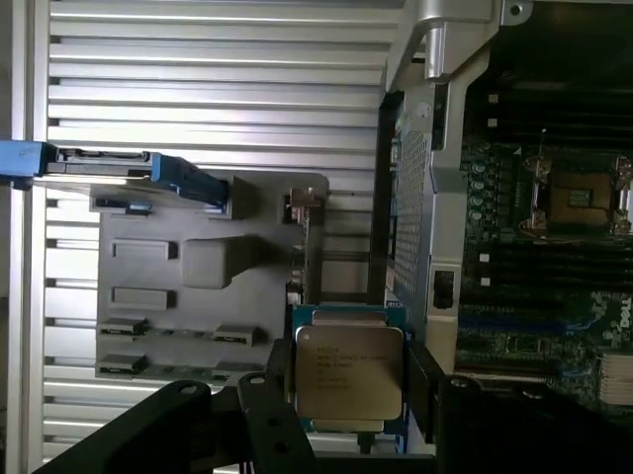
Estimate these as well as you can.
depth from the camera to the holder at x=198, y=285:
23cm
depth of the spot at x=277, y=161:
37cm
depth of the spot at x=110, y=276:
37cm
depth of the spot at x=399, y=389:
14cm
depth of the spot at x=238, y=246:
27cm
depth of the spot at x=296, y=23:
37cm
